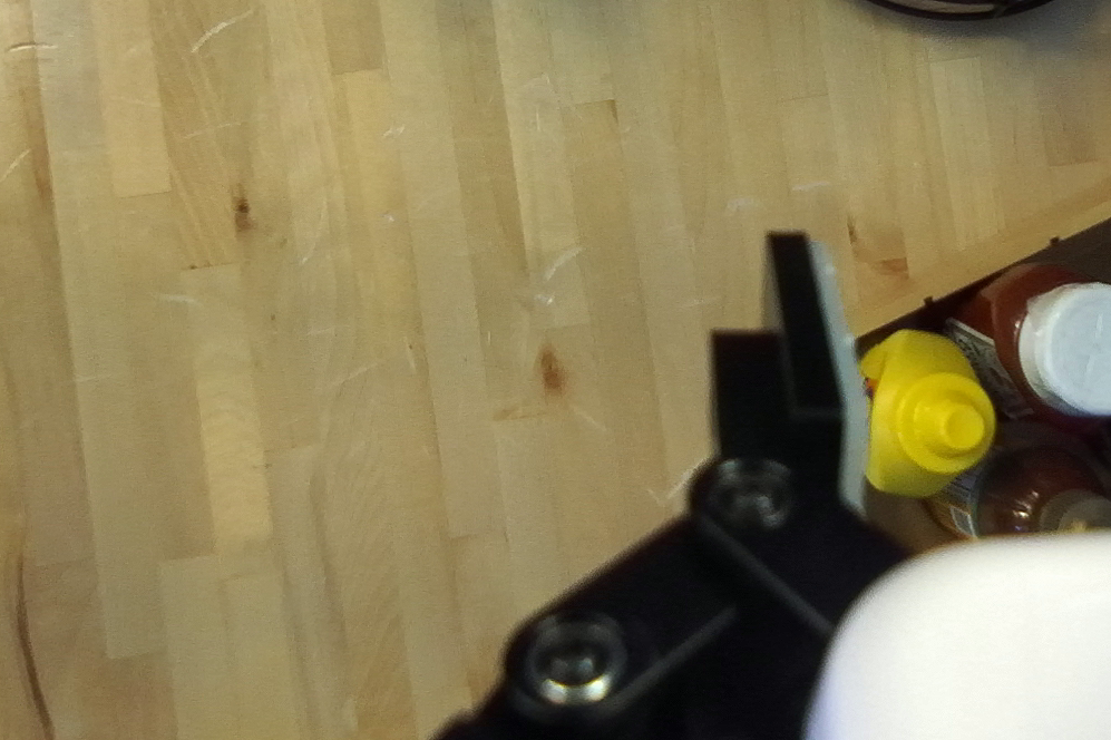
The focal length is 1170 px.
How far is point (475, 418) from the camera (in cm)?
59.1
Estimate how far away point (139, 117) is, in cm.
58.5
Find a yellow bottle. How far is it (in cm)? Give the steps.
Location: (929, 422)
Opposite edges: (924, 332), (934, 494)
Span in the image = sqrt((934 - 924)^2 + (494 - 332)^2) = 162 px
Actual span: about 6.9 cm
Depth = focal length * actual span / span in the image = 1170 * 6.9 / 162 = 49.8 cm
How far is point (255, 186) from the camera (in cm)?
58.8
